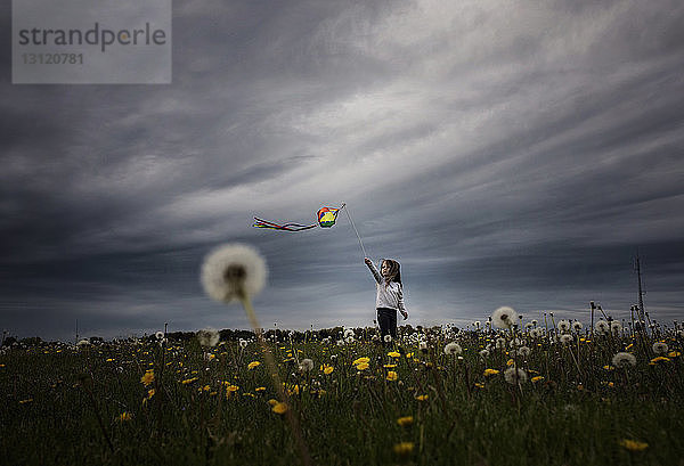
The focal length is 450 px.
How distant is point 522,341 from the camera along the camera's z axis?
332 inches

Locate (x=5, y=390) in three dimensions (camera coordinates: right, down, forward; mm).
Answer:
(-5346, 2497, 7168)

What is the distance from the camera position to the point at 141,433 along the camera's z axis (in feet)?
13.9

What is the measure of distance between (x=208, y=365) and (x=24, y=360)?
5.58m

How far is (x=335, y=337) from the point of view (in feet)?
45.5

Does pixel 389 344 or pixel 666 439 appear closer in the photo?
pixel 666 439

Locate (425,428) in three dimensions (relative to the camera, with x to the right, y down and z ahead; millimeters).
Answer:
(604, 1414, 3258)

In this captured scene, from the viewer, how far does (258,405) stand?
5176 mm

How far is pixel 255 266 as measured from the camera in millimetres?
2393

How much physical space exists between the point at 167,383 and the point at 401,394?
3.74 meters

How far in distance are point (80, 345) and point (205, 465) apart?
31.7 ft

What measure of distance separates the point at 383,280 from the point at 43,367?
8540 mm

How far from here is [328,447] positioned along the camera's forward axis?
3.49 m

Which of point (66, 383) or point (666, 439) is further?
point (66, 383)

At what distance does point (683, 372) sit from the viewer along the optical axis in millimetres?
5945

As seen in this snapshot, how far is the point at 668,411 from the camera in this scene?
378 cm

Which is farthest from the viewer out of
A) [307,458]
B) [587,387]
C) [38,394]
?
[38,394]

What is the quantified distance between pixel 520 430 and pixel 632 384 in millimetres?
3557

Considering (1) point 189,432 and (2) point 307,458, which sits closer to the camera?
(2) point 307,458

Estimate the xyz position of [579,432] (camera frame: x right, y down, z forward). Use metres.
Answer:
(1.68, 1.41, 3.19)

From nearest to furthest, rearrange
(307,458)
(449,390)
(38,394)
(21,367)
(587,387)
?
(307,458)
(449,390)
(587,387)
(38,394)
(21,367)

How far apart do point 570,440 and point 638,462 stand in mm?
461

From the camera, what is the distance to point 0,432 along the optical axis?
15.6 ft
